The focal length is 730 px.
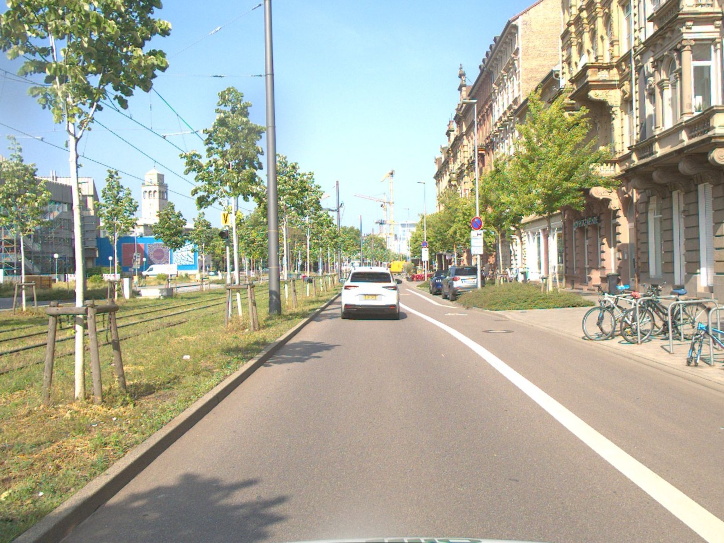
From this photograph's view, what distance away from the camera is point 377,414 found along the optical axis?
7.81m

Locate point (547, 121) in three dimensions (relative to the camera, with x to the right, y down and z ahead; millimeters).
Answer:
(6917, -5306, 26976)

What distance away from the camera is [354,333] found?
57.6ft

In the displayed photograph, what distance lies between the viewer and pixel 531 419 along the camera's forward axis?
7.47 meters

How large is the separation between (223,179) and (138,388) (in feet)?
31.0

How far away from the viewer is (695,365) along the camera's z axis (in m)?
10.8

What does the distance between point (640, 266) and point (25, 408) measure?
26.7 m

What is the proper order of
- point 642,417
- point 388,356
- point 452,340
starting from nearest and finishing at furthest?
point 642,417
point 388,356
point 452,340

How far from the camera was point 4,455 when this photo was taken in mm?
6055

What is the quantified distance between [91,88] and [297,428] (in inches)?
150

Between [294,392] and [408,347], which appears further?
[408,347]

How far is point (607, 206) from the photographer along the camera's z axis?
1355 inches

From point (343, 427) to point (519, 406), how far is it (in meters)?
2.23

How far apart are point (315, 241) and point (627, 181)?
70.1 feet

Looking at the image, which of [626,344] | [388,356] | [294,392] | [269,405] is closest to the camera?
[269,405]

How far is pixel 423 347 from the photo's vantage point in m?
14.4

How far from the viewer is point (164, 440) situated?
20.5 ft

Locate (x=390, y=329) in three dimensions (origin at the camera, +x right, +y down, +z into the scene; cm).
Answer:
(73, 142, 1861)

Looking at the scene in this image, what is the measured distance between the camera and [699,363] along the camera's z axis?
36.1 ft

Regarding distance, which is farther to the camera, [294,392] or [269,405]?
[294,392]

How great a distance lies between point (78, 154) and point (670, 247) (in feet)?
78.8

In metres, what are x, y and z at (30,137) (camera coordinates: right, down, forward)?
(-9.99, -3.84, 22.36)
